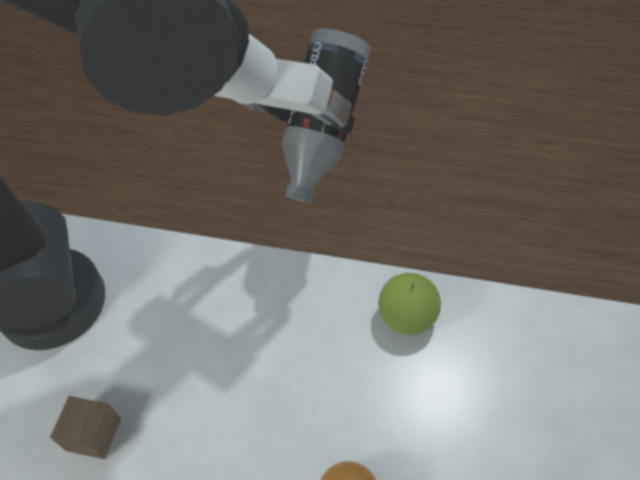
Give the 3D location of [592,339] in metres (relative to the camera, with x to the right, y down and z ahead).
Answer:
(0.330, 0.121, 0.763)

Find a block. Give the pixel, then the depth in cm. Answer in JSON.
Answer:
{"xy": [86, 427], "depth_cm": 66.9}

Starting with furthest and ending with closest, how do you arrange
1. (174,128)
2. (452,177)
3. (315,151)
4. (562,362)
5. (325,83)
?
(174,128), (452,177), (562,362), (315,151), (325,83)

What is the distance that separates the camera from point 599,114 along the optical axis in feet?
6.162

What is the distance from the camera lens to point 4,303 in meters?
0.694

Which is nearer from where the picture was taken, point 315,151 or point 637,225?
point 315,151

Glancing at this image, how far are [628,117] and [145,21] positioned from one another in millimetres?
1812

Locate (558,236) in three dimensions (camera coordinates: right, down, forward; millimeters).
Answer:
(616, -9, 1626)

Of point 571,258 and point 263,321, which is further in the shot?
point 571,258

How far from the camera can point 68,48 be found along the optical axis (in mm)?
2130

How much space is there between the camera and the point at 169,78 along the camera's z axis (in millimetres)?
428

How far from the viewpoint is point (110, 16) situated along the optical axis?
38.0 cm

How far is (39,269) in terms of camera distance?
684 mm

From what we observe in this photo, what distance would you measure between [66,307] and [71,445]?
0.514 feet

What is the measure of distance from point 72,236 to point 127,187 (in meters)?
0.920

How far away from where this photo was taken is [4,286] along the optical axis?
0.672 m

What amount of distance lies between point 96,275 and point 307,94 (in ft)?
1.340

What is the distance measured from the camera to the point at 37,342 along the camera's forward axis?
2.472 feet
